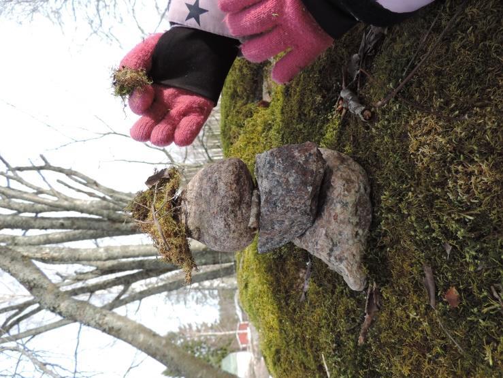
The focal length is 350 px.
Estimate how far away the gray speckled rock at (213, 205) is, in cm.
26.2
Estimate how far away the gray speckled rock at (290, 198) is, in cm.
24.6
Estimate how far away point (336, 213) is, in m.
0.252
